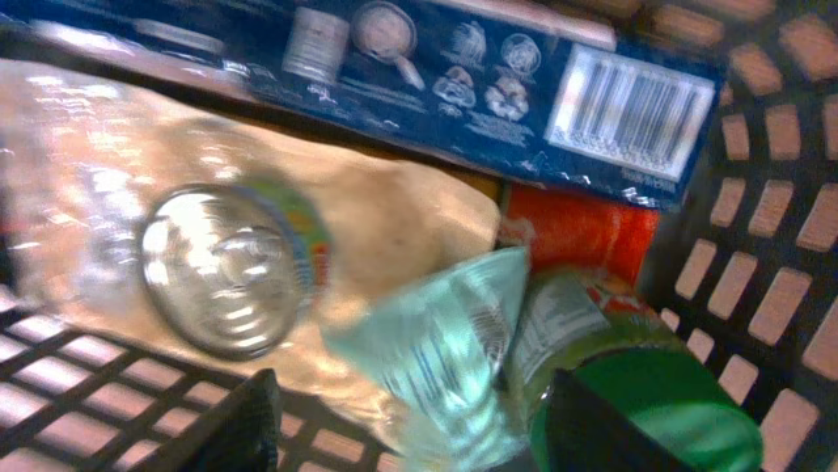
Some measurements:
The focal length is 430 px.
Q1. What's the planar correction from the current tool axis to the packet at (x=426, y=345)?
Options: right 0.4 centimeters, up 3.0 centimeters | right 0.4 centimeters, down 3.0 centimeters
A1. right 0.4 centimeters, down 3.0 centimeters

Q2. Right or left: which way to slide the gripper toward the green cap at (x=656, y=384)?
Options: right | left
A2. right

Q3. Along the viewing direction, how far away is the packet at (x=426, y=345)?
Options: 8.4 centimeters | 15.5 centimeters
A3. 15.5 centimeters

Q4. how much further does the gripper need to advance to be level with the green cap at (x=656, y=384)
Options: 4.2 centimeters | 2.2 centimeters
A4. 2.2 centimeters

